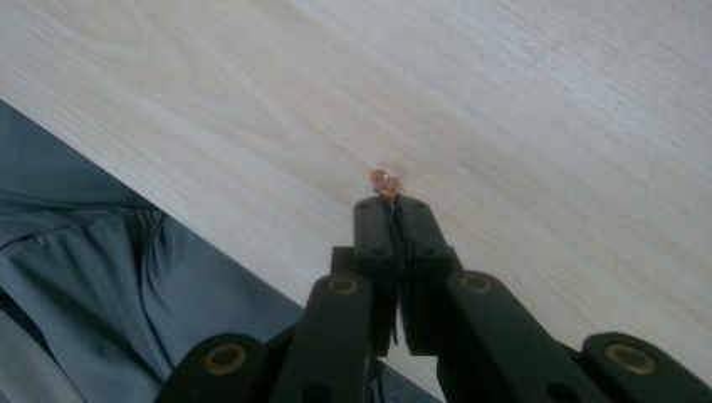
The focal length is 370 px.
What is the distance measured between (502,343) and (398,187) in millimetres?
101

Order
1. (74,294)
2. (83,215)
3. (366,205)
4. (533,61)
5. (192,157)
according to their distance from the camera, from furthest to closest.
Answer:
(83,215)
(74,294)
(192,157)
(533,61)
(366,205)

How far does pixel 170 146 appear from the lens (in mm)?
163

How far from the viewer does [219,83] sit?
0.154 meters

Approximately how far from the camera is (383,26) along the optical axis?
0.141 m

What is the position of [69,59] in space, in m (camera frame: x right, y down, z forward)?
(-0.127, -0.063, 0.161)

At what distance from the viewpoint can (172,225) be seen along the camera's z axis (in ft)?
0.811

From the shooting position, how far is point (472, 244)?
6.05 inches

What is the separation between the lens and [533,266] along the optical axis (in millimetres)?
152

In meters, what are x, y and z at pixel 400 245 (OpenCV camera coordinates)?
(0.011, 0.011, 0.090)

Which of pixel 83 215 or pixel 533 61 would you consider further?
pixel 83 215

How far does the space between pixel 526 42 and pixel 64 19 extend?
0.633 feet

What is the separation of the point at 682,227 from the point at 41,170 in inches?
14.40

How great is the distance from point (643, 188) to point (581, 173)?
2.4 centimetres

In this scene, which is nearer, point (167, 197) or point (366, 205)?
point (366, 205)

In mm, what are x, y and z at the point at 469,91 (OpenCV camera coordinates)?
(44, -43, 141)

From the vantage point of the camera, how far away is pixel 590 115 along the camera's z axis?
0.451ft

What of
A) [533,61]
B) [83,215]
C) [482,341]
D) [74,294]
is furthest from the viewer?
[83,215]

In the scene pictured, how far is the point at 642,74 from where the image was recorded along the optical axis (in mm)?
132

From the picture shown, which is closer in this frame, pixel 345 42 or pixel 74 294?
pixel 345 42

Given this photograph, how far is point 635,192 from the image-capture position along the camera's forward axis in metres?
0.141

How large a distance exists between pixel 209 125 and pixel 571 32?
0.486ft

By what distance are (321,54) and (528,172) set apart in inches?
3.73
